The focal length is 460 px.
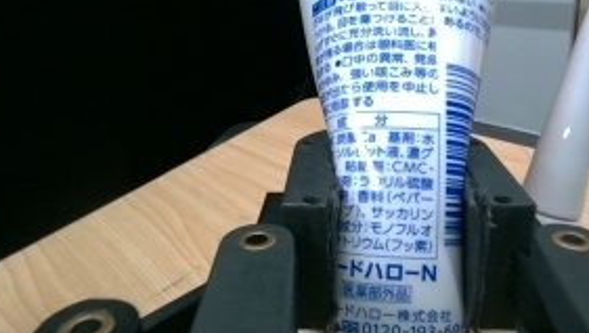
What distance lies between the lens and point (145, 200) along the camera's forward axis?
1.430 ft

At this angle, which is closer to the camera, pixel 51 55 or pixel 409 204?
pixel 409 204

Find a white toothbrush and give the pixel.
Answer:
(583,89)

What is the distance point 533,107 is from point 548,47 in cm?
19.7

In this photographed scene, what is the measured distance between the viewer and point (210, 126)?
4.934 feet

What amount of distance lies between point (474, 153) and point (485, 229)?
0.021 m

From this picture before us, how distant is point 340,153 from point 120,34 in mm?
1243

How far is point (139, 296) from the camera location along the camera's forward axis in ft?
1.075

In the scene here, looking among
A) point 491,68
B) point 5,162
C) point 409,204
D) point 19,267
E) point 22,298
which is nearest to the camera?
point 409,204

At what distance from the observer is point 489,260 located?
0.244 ft

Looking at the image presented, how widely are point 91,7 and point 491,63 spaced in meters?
1.118

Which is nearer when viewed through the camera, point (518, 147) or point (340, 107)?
point (340, 107)

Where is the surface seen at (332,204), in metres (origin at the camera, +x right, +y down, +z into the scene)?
(0.007, 0.006, 0.079)

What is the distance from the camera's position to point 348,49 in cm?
8.5

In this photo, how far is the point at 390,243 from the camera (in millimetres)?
81

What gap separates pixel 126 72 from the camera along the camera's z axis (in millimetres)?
1234

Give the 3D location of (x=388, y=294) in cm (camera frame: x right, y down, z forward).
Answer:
(1.7, 2.3, 8.1)

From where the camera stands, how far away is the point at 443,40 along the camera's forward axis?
0.269ft
